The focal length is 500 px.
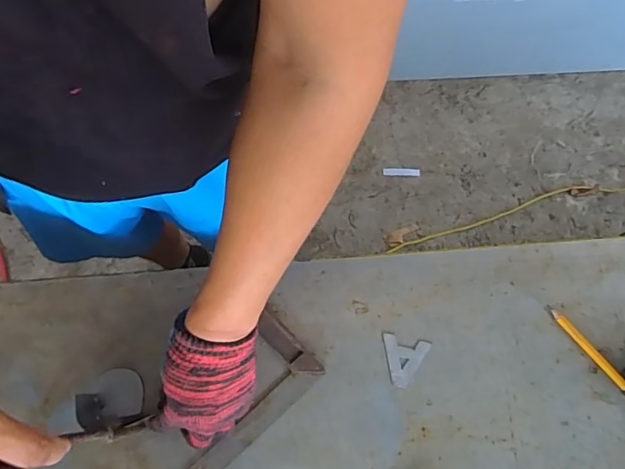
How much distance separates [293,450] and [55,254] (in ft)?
1.603

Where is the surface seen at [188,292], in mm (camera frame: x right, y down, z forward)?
(-138, 66, 557)

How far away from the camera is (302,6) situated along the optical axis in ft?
0.833

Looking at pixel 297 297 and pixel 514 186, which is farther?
pixel 514 186

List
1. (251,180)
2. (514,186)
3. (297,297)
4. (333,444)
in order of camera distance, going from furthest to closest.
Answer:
(514,186) → (297,297) → (333,444) → (251,180)

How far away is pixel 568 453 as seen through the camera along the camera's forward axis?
0.503m

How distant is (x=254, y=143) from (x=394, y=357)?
1.012 feet

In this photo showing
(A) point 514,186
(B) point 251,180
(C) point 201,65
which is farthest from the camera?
(A) point 514,186

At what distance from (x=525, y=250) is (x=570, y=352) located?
12.3cm

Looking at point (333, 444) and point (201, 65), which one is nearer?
point (201, 65)

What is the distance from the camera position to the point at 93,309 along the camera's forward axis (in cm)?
56.0

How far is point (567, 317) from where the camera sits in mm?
544

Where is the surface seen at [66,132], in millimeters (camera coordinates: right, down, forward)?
(-163, -67, 343)

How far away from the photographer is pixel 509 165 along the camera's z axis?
1.423 m

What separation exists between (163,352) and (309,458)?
189 millimetres

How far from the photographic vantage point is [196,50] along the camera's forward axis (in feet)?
0.924

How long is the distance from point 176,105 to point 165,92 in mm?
15

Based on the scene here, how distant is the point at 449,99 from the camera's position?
1493 millimetres

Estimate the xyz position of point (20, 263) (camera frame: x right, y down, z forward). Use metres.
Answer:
(-0.783, 0.081, 1.361)

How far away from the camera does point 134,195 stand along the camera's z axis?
47.2 centimetres

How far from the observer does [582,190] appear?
1380mm

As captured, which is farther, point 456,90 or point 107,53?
point 456,90

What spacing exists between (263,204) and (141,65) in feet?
0.377
